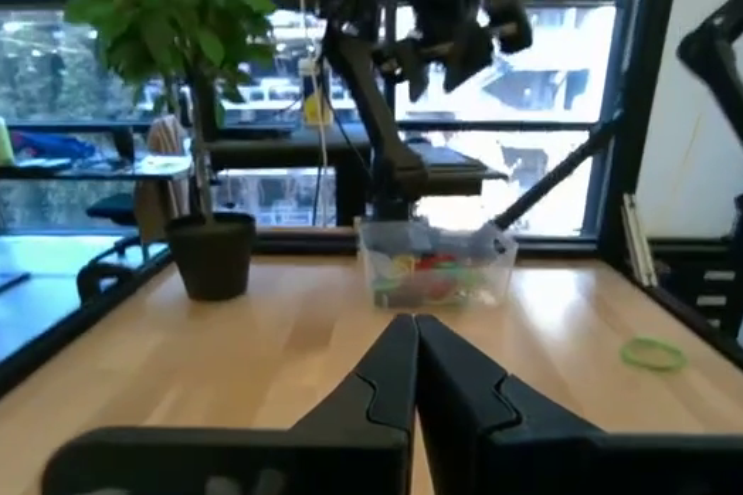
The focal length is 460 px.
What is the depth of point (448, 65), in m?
0.55
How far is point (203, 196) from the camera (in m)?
0.62
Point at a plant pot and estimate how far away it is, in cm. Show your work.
Location: (210, 246)
Edge pixels: (173, 256), (250, 256)
Apparent span = 250 - 173 = 77 px
Real span: about 9.7 cm
Depth = focal length * real span / apparent span = 460 * 9.7 / 77 = 57.9 cm
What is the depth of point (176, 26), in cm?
51.1
